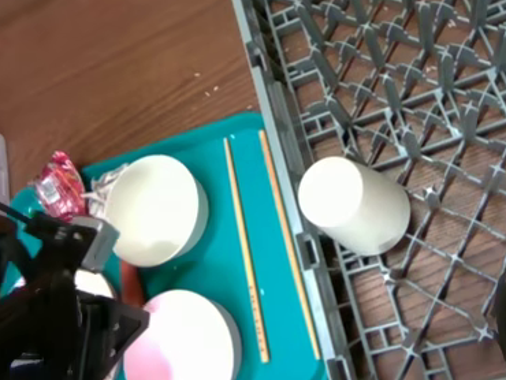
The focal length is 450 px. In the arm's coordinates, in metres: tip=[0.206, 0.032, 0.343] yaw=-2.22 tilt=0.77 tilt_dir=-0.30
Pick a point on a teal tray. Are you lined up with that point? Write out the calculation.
Teal tray: at (207, 272)
Where the gripper would land if lowered vertically: (406, 271)
Offset right in the picture ≈ -0.213 m
Offset up in the picture ≈ -0.004 m
Picture right, in the arm's axes = (cos(yaw), sin(yaw)) = (cos(-2.22), sin(-2.22)) = (-0.605, -0.797)
Picture up, in the arm's axes = (-sin(yaw), cos(yaw)) = (0.797, -0.605)
Move = offset right * picture right + offset up * picture up = -0.213 * (-0.605, -0.797) + (-0.004) * (0.797, -0.605) = (0.126, 0.172) m
New position = tip + move = (0.206, 0.032) + (0.126, 0.172) = (0.332, 0.204) m
Distance to move = sqrt(0.126^2 + 0.172^2) = 0.213 m
Lined up (within 0.02 m)? 0.213 >= 0.02, so no
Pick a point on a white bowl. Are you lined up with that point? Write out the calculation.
White bowl: at (156, 202)
Where the gripper would land if lowered vertically: (406, 271)
Offset right in the picture ≈ -0.256 m
Offset up in the picture ≈ 0.068 m
Picture right, in the arm's axes = (cos(yaw), sin(yaw)) = (cos(-2.22), sin(-2.22)) = (-0.605, -0.797)
Picture up, in the arm's axes = (-sin(yaw), cos(yaw)) = (0.797, -0.605)
Move = offset right * picture right + offset up * picture up = -0.256 * (-0.605, -0.797) + 0.068 * (0.797, -0.605) = (0.209, 0.163) m
New position = tip + move = (0.206, 0.032) + (0.209, 0.163) = (0.415, 0.195) m
Distance to move = sqrt(0.209^2 + 0.163^2) = 0.265 m
Lined up (within 0.02 m)? 0.265 >= 0.02, so no
